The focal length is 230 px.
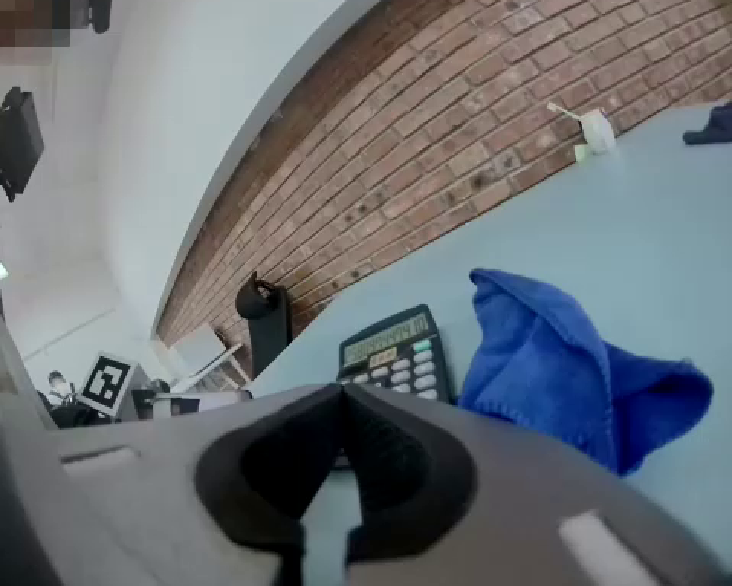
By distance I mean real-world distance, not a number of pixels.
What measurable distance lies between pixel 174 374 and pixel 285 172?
10.554 feet

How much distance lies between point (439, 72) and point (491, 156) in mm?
269

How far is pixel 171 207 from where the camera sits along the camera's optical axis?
895 millimetres

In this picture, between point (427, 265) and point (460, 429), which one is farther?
point (427, 265)

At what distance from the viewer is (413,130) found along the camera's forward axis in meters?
0.556

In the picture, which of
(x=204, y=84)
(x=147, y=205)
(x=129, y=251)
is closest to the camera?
(x=204, y=84)

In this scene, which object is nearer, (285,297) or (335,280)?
(285,297)

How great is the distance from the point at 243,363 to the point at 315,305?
0.982 meters

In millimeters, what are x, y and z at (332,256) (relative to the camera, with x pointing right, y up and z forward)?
(-125, 137, 847)

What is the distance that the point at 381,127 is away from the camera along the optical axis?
1.898ft

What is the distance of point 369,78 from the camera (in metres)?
0.514

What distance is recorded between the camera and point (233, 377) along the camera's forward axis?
4.567 ft

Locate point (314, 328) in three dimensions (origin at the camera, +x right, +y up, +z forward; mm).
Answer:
(-145, -101, 640)

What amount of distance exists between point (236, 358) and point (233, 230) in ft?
3.338

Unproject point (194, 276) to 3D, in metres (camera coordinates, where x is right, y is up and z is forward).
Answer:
(-1.169, 0.096, 1.338)

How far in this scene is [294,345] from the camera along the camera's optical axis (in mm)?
596

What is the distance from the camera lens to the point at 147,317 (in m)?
1.903

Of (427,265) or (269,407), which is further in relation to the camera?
(427,265)

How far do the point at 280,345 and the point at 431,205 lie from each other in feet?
2.315

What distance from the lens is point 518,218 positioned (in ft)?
1.395

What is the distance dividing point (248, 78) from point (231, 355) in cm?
152.3

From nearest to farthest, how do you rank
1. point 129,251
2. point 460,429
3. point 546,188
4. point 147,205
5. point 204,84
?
point 460,429 < point 546,188 < point 204,84 < point 147,205 < point 129,251

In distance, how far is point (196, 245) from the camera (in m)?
1.173
